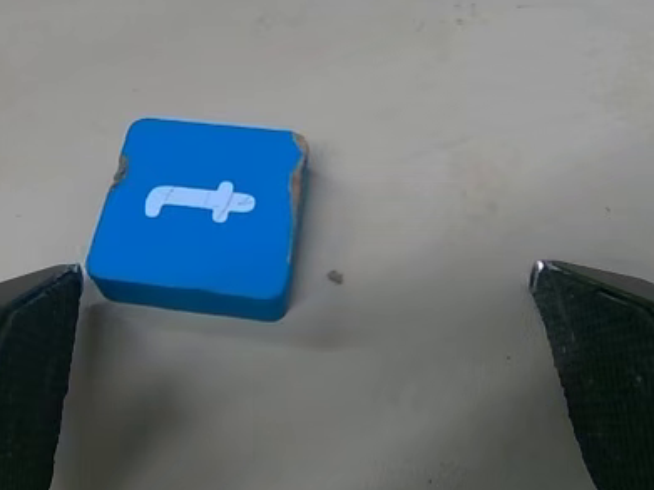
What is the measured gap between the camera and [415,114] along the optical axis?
12.4 centimetres

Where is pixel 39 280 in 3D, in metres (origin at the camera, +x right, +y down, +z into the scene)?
(-0.037, 0.005, 0.081)

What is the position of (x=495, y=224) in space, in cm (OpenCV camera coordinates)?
(2.7, -0.3, 11.2)

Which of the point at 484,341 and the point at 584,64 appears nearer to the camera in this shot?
the point at 484,341

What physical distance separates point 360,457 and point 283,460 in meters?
0.011

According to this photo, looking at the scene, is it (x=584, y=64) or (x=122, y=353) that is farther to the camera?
(x=584, y=64)

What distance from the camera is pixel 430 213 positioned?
113mm

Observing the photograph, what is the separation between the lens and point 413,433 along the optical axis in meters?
0.095

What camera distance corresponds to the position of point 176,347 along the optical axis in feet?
0.326

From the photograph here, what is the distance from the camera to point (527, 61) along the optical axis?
0.132 metres

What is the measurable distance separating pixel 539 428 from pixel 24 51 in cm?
11.8

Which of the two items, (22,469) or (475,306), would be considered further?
(475,306)

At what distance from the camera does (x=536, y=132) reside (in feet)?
0.402

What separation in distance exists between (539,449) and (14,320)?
0.071 m

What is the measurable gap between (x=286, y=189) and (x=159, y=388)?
0.036 meters

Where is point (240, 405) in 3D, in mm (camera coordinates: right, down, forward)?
(-13, 23, 96)

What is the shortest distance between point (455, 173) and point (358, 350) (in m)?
0.037

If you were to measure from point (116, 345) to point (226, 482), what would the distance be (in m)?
0.027

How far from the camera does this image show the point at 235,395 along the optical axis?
96 millimetres

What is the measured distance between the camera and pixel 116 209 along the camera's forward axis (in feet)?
0.326

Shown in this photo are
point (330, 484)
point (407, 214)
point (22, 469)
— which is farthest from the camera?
point (407, 214)

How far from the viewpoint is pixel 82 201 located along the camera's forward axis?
0.368ft

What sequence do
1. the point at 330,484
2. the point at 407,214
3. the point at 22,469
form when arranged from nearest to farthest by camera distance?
1. the point at 22,469
2. the point at 330,484
3. the point at 407,214
